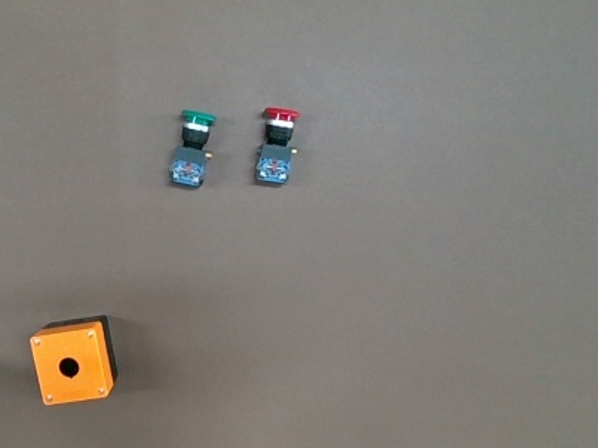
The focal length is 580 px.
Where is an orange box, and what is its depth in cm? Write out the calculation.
Position in the image: (73, 356)
Edge pixels: (36, 368), (114, 354)
Size in the image = sqrt((114 - 36)^2 + (368 - 354)^2) = 79 px
Physical size ≈ 8.4 cm
Distance = focal length * physical size / size in the image = 580 * 8.4 / 79 = 61.7 cm
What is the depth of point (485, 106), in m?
0.618
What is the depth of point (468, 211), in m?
0.638
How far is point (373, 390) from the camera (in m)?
0.676
